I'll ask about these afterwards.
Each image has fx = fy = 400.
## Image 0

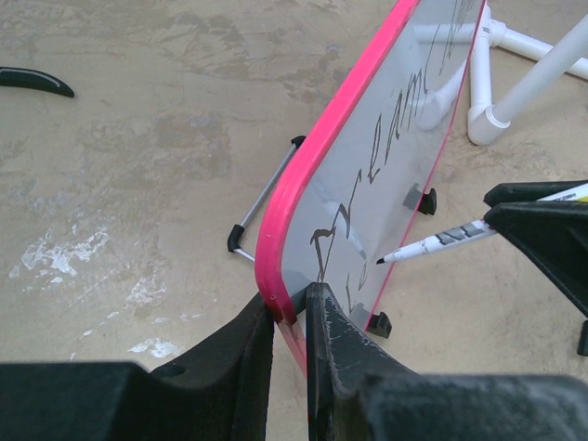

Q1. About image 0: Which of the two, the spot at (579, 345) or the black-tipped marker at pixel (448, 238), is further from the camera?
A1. the spot at (579, 345)

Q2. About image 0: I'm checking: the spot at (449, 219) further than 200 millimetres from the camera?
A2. yes

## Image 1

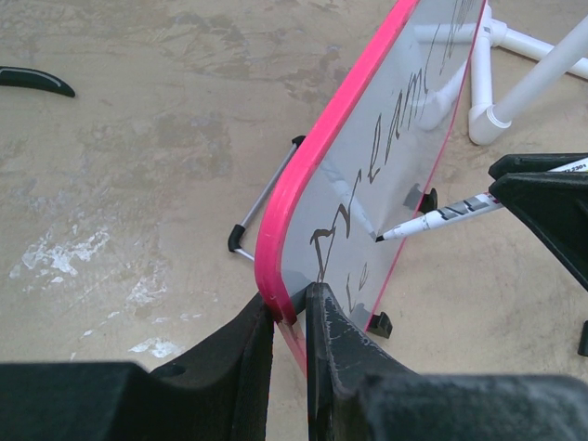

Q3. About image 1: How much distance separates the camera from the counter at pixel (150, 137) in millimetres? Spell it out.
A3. four hundred eleven millimetres

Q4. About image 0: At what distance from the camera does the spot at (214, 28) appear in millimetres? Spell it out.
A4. four hundred eighty-five millimetres

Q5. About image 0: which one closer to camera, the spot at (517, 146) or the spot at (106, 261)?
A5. the spot at (106, 261)

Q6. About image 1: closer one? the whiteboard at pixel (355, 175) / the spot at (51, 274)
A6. the whiteboard at pixel (355, 175)

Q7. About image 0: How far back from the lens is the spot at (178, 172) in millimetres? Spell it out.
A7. four hundred two millimetres

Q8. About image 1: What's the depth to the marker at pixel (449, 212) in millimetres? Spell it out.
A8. two hundred eight millimetres

